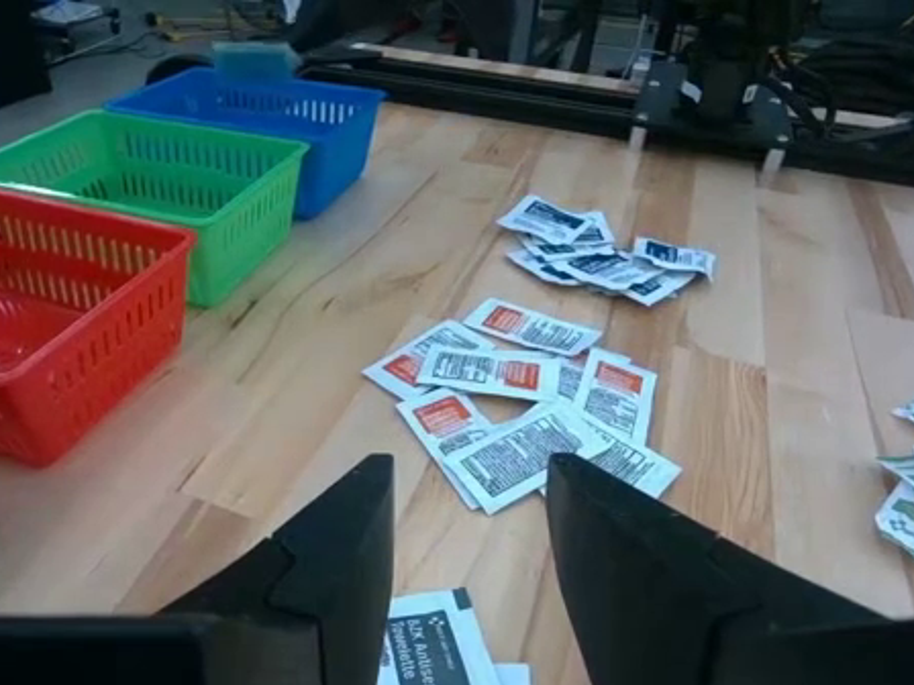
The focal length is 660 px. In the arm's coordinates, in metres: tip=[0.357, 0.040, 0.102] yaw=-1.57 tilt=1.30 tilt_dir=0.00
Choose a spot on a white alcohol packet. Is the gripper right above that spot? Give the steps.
White alcohol packet: pixel (502, 319)
Going straight down, the gripper lands: below the picture
Offset right in the picture ≈ 0.035 m
Offset up in the picture ≈ 0.218 m
Picture right, in the arm's axes = (cos(yaw), sin(yaw)) = (cos(-1.57), sin(-1.57)) = (0.001, -1.000)
Picture up, in the arm's axes = (-sin(yaw), cos(yaw)) = (1.000, 0.001)
Move = offset right * picture right + offset up * picture up = 0.035 * (0.001, -1.000) + 0.218 * (1.000, 0.001) = (0.218, -0.035) m
Goal = tip + move = (0.357, 0.040) + (0.218, -0.035) = (0.575, 0.005) m
Distance to move = sqrt(0.218^2 + (-0.035)^2) = 0.221 m
Lined up (within 0.02 m)? 0.221 >= 0.02, so no
